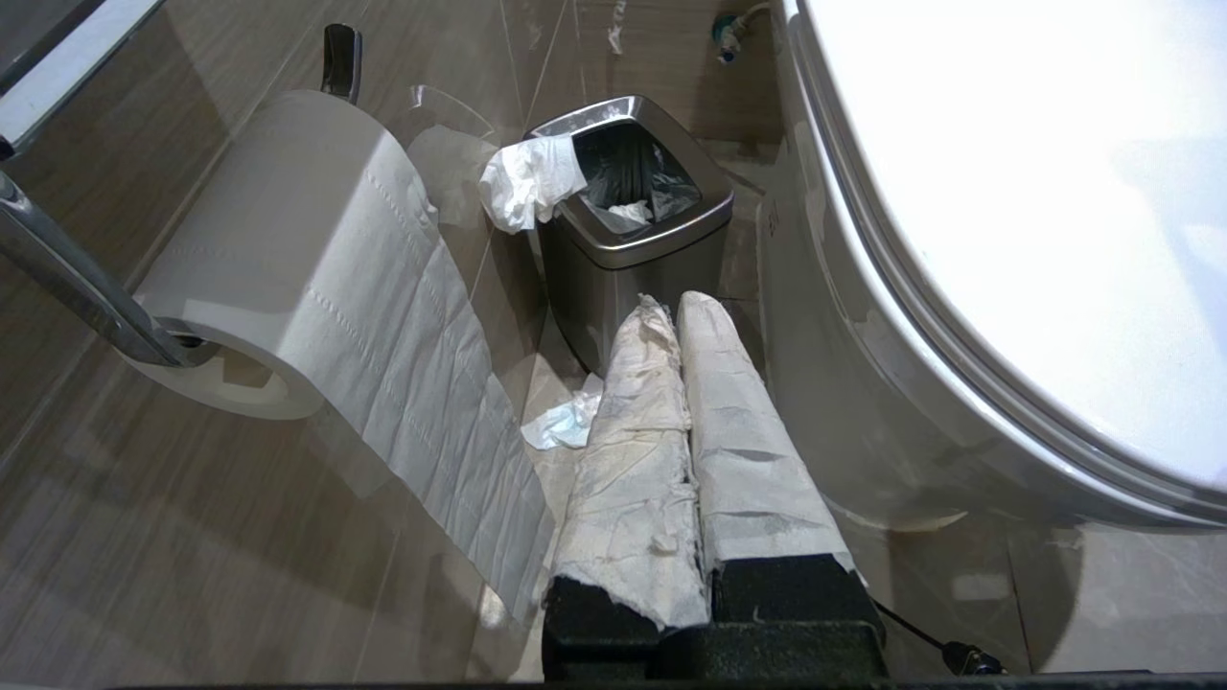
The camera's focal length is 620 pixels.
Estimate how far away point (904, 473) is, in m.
0.590
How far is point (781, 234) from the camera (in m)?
0.836
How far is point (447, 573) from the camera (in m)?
0.584
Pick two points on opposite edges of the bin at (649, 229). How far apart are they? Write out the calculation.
True size ≈ 20.6 cm
Endpoints: (542, 248), (731, 216)
Size in pixels = √((731 - 542)² + (248 - 216)²) = 192 px
